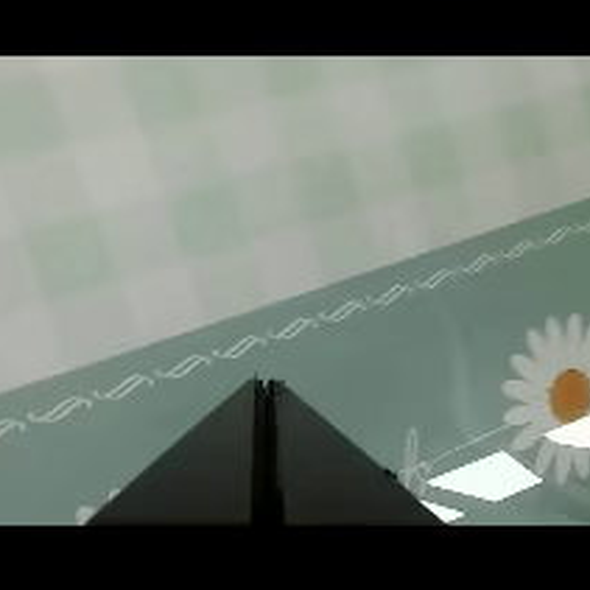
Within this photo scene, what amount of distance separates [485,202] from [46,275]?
28.5 cm

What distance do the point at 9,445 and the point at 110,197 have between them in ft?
0.462

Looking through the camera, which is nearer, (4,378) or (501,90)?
(4,378)

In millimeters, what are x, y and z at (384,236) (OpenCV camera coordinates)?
(56, -37, 427)

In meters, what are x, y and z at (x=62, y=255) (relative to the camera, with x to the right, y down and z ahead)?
(-0.122, -0.021, 0.351)

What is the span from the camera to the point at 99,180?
1.179ft

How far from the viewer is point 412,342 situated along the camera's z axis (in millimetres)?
436

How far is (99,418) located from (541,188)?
33.2cm

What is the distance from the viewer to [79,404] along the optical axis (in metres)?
0.356

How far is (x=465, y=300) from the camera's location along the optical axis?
1.479ft

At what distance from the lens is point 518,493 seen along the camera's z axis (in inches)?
18.59

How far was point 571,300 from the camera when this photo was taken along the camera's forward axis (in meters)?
0.486

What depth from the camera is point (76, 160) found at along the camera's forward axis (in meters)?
0.355

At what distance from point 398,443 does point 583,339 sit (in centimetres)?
16.5

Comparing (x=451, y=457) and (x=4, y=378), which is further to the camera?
(x=451, y=457)

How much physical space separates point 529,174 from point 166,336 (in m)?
0.276

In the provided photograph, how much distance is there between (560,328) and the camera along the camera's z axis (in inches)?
18.99

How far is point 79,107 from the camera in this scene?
0.356m

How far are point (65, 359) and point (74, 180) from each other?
0.312 ft

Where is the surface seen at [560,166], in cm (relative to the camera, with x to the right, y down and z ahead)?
(18.8, -9.1, 48.1)
